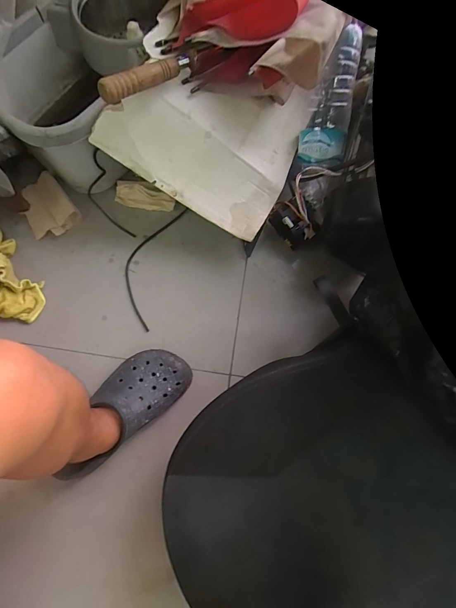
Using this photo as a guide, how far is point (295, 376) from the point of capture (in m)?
0.492

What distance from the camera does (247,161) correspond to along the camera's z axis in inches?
25.77

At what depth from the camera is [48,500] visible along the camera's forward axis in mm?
582

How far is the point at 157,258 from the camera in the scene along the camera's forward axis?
71.9 cm

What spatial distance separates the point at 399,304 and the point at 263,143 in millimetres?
426

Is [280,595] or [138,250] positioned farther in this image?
[138,250]

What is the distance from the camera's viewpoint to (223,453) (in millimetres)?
464

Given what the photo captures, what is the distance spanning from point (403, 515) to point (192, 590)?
0.293 metres

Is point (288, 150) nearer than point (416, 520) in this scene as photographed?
No

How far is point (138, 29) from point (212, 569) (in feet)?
3.245

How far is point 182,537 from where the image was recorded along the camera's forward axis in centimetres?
43.2

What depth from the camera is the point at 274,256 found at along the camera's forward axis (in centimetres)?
71.7

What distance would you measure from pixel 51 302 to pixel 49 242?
5.39 inches

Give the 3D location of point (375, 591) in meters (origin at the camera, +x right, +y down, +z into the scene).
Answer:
(0.189, 0.367, 0.424)

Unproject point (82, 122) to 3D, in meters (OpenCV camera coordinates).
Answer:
(-0.242, -0.303, 0.552)

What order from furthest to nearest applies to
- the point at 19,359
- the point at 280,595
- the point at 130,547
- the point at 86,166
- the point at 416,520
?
the point at 86,166
the point at 130,547
the point at 416,520
the point at 280,595
the point at 19,359

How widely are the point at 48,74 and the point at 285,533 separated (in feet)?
3.235

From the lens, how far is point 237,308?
0.686m

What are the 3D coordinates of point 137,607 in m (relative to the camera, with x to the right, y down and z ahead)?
(-0.148, 0.497, 0.544)

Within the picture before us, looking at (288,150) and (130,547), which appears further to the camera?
(288,150)

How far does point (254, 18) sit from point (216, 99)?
0.529 ft

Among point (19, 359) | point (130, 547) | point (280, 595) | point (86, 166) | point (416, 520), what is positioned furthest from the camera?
point (86, 166)

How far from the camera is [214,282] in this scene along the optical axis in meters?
0.708
